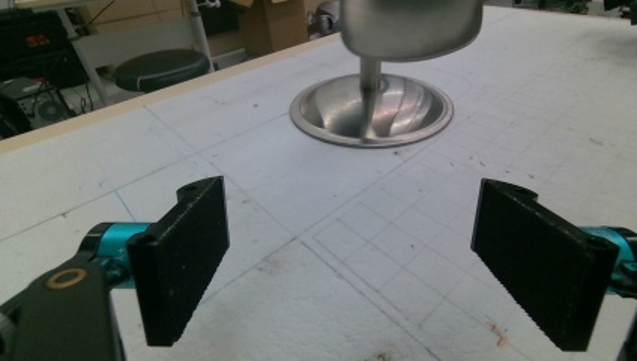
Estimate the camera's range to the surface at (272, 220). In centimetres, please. ~19.4 centimetres
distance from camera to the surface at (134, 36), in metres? ~1.661 metres
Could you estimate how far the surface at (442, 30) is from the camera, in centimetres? ~21.4 centimetres
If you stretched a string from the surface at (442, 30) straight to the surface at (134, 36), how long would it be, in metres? ~1.883 metres
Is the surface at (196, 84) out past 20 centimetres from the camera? Yes
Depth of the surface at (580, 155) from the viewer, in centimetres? ~22.6 centimetres
